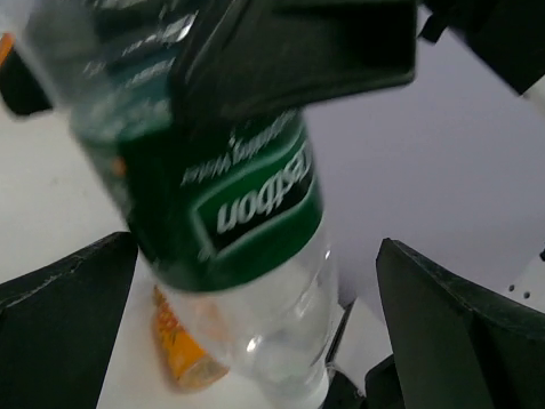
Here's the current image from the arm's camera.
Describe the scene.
A dark gripper is close to a clear bottle with a green label, whose lettering appears upside down. Behind it is an orange item on a pale surface. The picture is dim and somewhat blurry.
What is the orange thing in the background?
It looks like an orange bottle
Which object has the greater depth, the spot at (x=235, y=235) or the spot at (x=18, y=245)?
The spot at (x=18, y=245) is the more distant one.
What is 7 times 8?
56
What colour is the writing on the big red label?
The label is green; its writing is white
